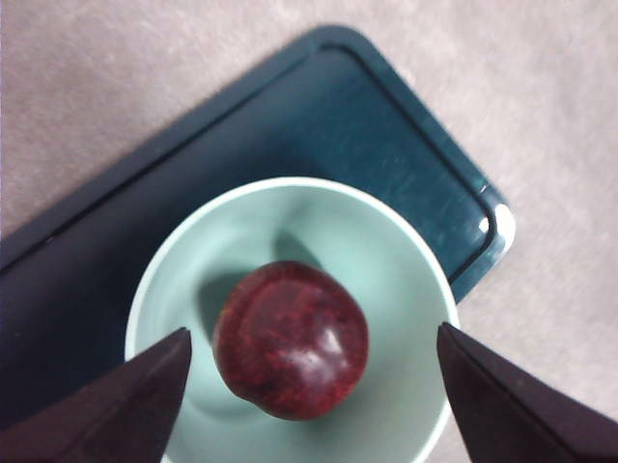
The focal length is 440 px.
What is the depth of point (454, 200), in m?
0.245
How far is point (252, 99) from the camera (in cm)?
23.0
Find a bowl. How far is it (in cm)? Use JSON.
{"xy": [323, 224], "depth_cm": 19.8}
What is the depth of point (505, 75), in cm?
27.5
